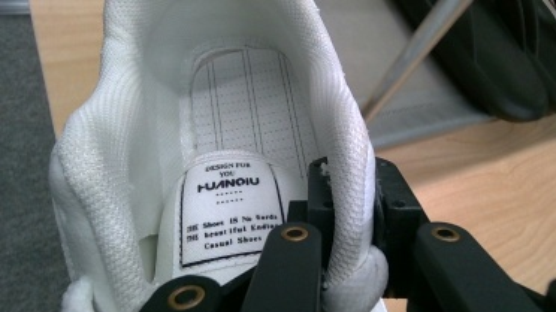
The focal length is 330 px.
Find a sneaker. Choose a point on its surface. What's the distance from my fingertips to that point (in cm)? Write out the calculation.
Where the fingertips would meet: at (345, 184), depth: about 11.2 cm
Sneaker: at (220, 105), depth: about 15.1 cm
Ahead = object depth - fingertip depth = 15.1 - 11.2 = 3.9 cm
Right of the fingertips: about -5.5 cm
Down from the fingertips: about -3.7 cm
Distance = sqrt(ahead^2 + right^2 + down^2) = sqrt(3.9^2 + (-5.5)^2 + (-3.7)^2) = 7.7 cm
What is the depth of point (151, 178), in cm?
11.7
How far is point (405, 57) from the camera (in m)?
0.147
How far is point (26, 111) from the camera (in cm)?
83.5
